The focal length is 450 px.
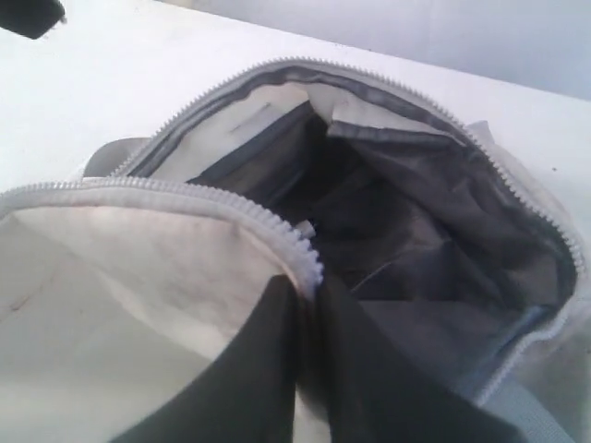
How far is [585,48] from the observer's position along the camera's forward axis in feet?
1.553

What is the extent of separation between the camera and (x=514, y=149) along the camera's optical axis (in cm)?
42.3

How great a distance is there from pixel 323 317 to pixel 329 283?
0.036 feet

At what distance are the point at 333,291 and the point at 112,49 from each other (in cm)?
56.2

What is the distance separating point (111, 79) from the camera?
53.1 cm

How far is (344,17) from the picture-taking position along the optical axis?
0.566m

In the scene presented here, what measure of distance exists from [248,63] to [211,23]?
0.354 ft

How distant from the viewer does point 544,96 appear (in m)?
0.469

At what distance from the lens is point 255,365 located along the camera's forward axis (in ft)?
0.254

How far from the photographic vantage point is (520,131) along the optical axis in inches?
17.22

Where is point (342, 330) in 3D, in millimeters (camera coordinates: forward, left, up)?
(88, -9, -25)

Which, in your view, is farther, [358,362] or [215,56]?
[215,56]

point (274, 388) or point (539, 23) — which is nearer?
point (274, 388)

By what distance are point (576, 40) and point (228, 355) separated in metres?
0.529

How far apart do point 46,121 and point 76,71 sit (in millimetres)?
89

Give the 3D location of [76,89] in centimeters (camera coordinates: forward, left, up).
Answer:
(52.1, 24.8, 12.6)

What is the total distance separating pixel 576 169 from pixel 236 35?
0.407 meters

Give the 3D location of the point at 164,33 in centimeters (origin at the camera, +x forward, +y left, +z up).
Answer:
(58.8, 16.7, 21.5)

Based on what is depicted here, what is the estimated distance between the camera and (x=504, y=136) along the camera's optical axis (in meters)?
0.435

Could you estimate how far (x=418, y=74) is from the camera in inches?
19.86
